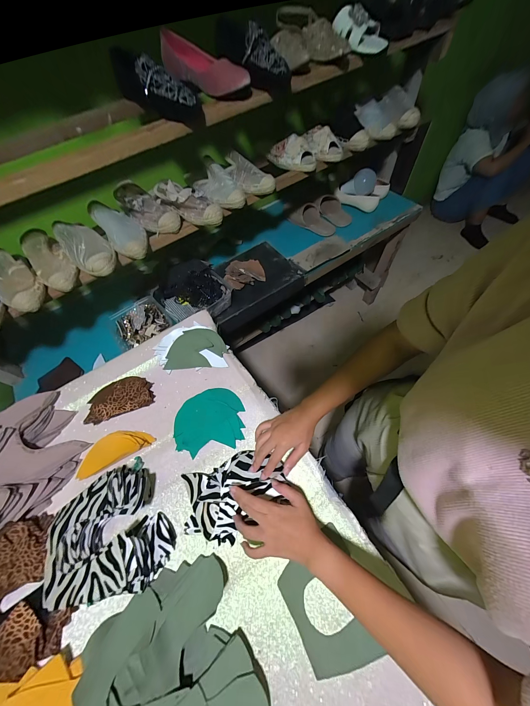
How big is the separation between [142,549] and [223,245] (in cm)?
93.2

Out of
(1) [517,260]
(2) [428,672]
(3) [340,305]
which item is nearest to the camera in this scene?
(1) [517,260]

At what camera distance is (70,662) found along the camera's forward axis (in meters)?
0.34

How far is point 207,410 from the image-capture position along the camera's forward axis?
1.645ft

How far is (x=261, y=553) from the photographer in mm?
356

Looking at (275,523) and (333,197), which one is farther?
(333,197)

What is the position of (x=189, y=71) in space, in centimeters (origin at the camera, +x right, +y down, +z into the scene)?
(-16.2, -60.5, 52.6)

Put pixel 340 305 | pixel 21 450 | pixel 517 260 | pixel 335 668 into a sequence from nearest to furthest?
pixel 517 260 < pixel 335 668 < pixel 21 450 < pixel 340 305

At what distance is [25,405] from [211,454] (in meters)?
0.39

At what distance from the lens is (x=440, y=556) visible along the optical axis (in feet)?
0.95

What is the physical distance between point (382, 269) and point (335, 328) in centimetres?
39.1

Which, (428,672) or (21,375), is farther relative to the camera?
(21,375)

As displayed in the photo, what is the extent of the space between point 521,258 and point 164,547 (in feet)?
1.83

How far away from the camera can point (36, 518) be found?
431 mm

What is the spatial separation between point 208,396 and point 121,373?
22.0cm

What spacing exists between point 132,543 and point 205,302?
0.56 meters

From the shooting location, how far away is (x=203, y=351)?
1.867 feet

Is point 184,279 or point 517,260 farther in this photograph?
point 184,279

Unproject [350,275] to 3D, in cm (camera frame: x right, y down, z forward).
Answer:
(46.9, -42.1, 133.5)

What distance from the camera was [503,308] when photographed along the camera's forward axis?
0.19 metres

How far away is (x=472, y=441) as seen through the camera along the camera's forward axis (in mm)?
200

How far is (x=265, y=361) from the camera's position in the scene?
1.34 m

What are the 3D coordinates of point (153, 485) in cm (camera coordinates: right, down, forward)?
(-20.8, 24.9, 45.8)
